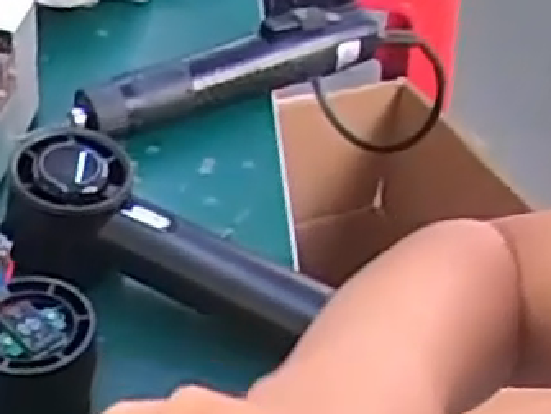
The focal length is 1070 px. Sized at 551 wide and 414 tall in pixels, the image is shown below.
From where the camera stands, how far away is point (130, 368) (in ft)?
1.589

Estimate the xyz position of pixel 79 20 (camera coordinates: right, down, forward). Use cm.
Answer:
(-12.6, -12.0, 67.6)

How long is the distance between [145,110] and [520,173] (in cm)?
129.9

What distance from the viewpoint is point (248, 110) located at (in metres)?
0.621

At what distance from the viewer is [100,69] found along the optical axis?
0.673 metres

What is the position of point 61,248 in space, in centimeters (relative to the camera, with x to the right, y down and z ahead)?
(-10.1, 2.0, 49.4)

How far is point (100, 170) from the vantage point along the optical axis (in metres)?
0.492

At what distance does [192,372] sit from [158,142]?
16.7 cm

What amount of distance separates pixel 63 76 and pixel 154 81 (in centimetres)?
8.3

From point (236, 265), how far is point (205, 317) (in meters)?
0.028

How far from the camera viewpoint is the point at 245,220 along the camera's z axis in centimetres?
55.8

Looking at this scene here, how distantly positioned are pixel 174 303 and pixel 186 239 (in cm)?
3.0

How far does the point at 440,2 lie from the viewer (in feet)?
4.887

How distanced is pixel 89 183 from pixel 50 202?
0.90 inches

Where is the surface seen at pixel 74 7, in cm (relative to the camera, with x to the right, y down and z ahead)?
(-12.9, -12.8, 67.2)

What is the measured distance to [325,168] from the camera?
1062 millimetres

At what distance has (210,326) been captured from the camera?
47.9cm

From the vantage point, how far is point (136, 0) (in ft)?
2.345
